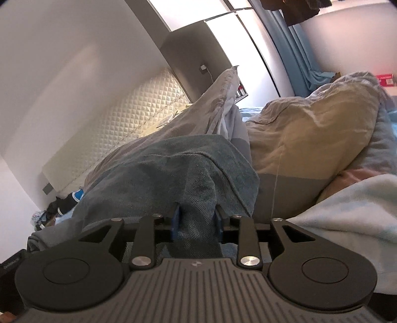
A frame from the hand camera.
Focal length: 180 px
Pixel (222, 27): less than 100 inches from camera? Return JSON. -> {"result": true}
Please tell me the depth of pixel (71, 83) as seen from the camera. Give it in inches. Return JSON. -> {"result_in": 56.4}
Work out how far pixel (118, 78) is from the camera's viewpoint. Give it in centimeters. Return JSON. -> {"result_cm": 157.9}
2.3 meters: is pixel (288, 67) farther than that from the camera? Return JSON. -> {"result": false}
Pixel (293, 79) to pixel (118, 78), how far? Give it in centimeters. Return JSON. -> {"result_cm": 181.9}
